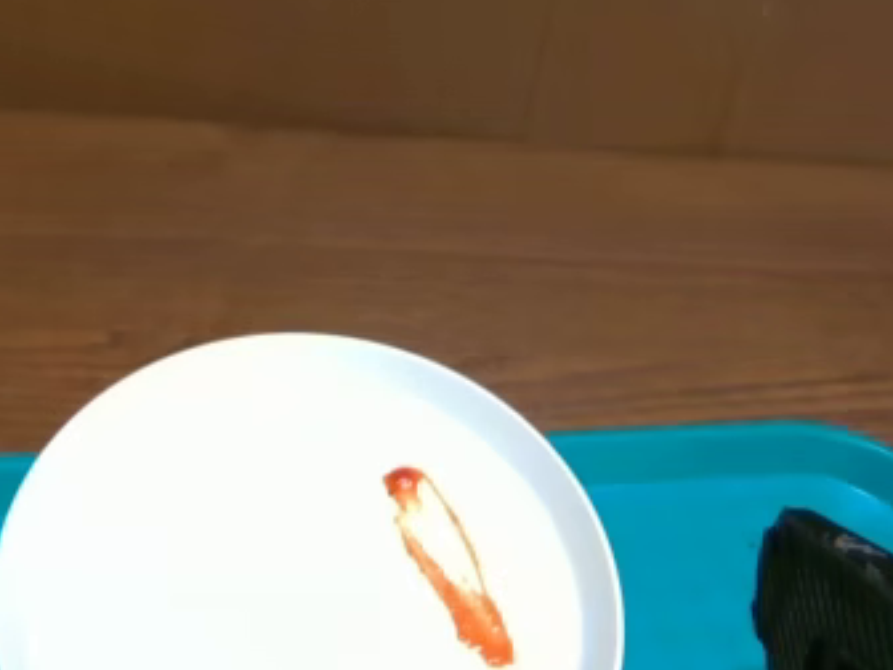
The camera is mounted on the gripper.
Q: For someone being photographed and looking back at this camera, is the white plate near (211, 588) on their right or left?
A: right
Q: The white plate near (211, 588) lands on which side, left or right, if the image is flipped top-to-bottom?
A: left
